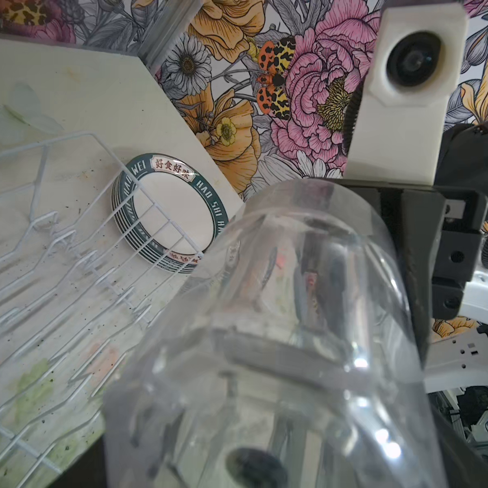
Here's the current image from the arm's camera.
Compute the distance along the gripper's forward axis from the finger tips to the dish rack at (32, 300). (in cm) 17.7 centimeters
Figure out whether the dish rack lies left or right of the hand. left
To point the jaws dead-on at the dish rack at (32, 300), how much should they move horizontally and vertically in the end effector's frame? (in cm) left: 26.2 centimeters, down: 10.4 centimeters
